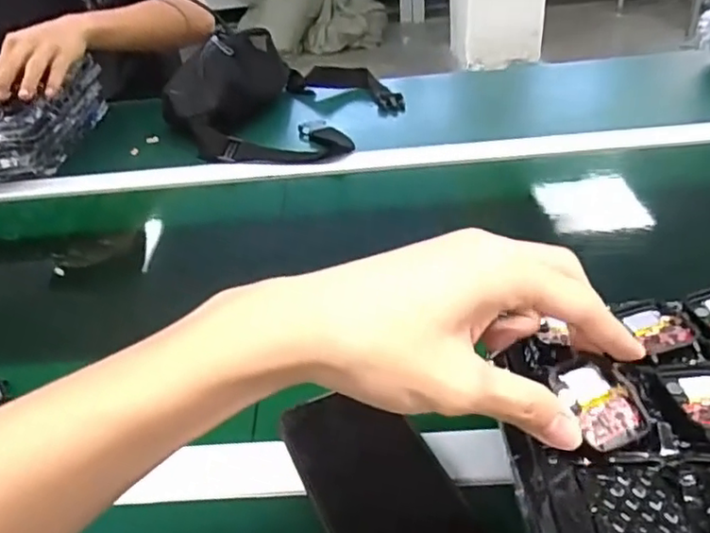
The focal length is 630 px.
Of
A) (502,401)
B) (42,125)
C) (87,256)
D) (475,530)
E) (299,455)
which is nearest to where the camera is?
(502,401)

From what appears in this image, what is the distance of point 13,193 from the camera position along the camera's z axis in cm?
73.0

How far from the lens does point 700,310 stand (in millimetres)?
366

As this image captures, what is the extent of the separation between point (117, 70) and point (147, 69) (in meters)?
0.065

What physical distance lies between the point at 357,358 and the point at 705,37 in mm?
960

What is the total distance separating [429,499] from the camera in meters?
0.364

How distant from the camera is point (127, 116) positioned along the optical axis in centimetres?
98.6

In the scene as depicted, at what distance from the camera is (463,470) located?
0.386m

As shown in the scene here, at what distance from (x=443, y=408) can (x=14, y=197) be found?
0.652m

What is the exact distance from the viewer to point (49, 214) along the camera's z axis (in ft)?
2.760

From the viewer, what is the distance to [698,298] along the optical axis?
374 millimetres

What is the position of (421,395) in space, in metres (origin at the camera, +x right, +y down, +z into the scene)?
(0.026, 0.051, 0.251)

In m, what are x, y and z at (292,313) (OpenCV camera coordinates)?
(-0.025, 0.018, 0.247)

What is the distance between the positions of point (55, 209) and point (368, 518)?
2.227 ft

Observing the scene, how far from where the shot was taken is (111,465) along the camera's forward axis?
0.223 metres

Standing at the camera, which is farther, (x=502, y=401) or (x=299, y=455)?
(x=299, y=455)

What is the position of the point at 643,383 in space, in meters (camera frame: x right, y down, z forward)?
(0.143, 0.058, 0.321)

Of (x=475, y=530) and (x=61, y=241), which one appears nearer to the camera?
(x=475, y=530)

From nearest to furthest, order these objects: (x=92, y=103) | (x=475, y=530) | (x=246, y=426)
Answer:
(x=475, y=530) → (x=246, y=426) → (x=92, y=103)

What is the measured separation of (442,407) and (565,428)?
2.44 inches

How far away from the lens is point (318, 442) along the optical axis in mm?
400

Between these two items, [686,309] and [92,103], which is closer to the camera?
[686,309]

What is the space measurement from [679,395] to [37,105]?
0.747 meters
